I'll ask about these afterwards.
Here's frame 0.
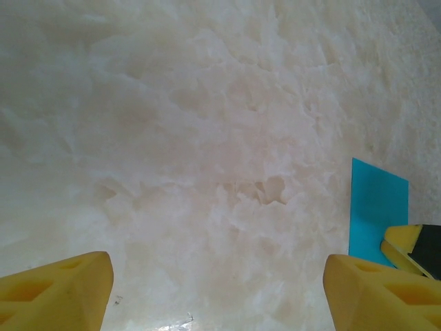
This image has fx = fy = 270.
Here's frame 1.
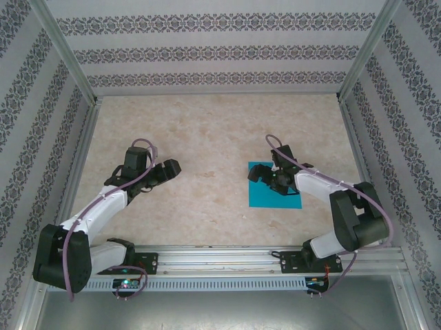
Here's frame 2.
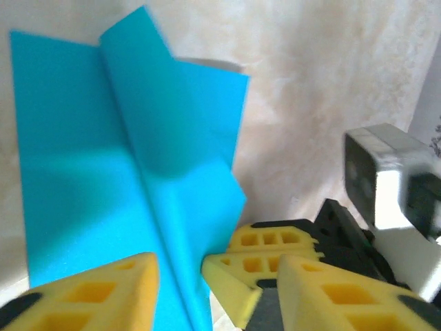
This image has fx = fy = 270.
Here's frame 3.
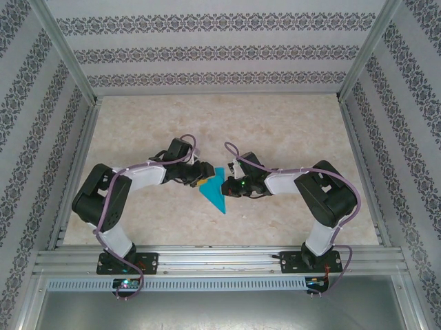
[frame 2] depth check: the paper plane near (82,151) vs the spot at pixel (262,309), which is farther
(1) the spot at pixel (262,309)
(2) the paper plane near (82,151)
1
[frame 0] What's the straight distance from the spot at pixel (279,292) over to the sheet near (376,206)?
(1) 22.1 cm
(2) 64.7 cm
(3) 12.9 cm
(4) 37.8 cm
1
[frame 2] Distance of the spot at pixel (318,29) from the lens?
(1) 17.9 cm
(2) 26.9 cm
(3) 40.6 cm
1
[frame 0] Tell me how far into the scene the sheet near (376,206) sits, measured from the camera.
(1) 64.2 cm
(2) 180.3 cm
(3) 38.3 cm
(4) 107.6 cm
3
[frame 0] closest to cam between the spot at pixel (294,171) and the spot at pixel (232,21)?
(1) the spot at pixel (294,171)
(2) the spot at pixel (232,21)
2
